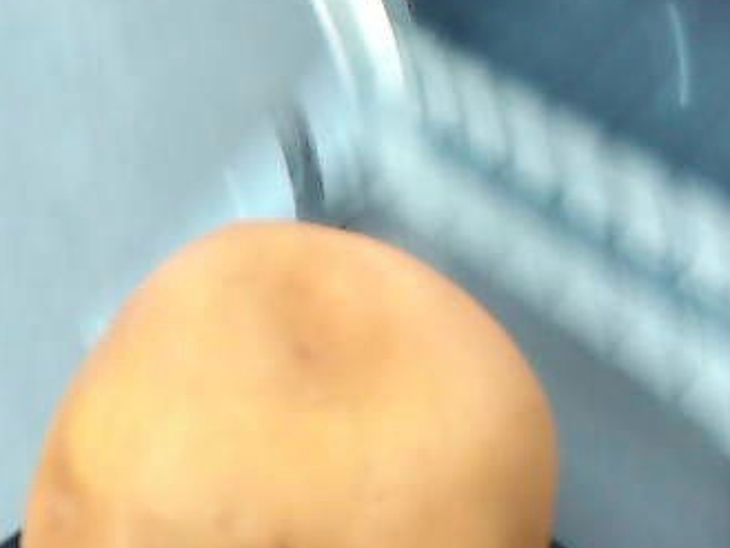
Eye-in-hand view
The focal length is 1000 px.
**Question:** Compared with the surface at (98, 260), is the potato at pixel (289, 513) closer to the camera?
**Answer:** yep

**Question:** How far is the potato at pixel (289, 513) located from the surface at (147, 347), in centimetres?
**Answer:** 2.2 cm

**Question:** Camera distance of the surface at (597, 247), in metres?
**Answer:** 0.376 m

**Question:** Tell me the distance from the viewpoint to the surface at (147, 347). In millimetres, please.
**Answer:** 94 mm

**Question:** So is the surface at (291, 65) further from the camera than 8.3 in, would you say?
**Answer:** yep

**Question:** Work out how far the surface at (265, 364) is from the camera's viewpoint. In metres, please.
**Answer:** 0.091 m

